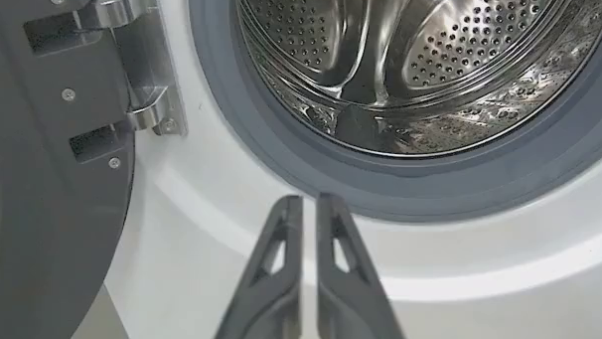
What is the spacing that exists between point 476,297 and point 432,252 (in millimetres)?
60

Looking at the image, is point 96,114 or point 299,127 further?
point 299,127

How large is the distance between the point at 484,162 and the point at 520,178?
50 mm

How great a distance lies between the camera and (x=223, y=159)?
410 mm

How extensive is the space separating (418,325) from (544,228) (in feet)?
0.502

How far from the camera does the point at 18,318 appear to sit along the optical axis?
342mm

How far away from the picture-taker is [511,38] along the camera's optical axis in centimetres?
69.3

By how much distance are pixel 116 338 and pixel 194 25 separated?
54.6 cm

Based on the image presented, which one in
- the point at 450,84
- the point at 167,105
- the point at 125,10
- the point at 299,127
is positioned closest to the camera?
the point at 125,10

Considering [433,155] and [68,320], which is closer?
[68,320]

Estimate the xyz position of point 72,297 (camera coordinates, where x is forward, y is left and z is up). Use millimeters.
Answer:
(362, 169, -95)

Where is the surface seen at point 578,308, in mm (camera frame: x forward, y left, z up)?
(434, -256, -129)

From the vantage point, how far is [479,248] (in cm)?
43.0

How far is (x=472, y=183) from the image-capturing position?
415mm

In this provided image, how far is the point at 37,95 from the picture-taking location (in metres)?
0.292

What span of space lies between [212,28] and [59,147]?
0.421 ft

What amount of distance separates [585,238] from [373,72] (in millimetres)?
390

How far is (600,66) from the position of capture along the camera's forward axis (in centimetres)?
37.3

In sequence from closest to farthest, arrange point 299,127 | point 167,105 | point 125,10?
1. point 125,10
2. point 167,105
3. point 299,127

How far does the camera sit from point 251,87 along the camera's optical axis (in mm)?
380

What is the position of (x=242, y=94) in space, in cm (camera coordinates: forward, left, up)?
(37.3, 4.6, 5.6)

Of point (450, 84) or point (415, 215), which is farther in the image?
point (450, 84)

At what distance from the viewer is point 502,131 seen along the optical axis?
0.454 meters
